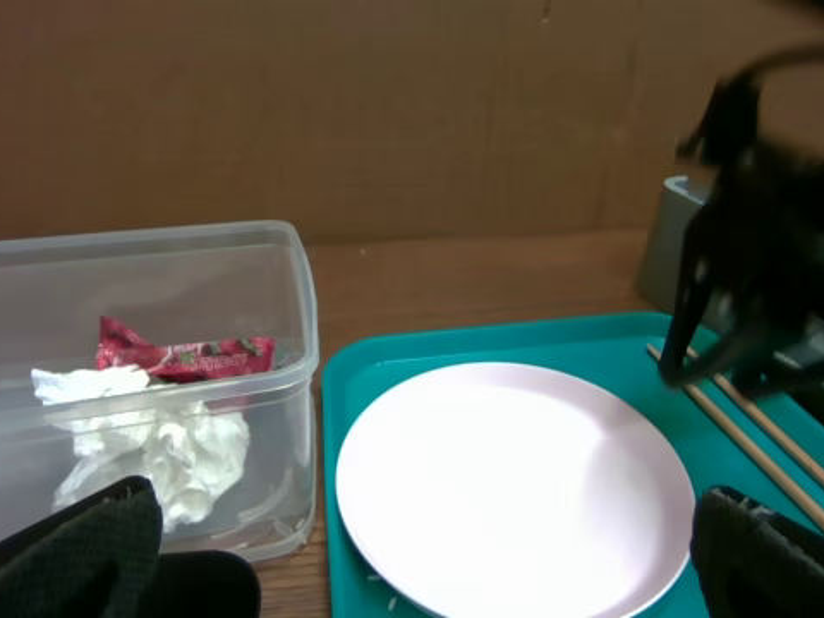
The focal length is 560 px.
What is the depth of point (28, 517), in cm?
22.8
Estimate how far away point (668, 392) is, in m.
0.388
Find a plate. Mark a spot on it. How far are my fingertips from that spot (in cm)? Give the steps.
Where the fingertips would meet: at (423, 508), depth ≈ 9.5 cm
Plate: at (517, 495), depth ≈ 30.2 cm
Forward = object depth − fingertip depth = 30.2 − 9.5 = 20.7 cm
Right of the fingertips ≈ 4.9 cm
Down from the fingertips ≈ 6.6 cm
Straight-line distance = √(forward² + right² + down²) = √(20.7² + 4.9² + 6.6²) = 22.3 cm
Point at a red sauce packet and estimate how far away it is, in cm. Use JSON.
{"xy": [181, 363], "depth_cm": 34.3}
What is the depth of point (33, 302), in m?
0.360
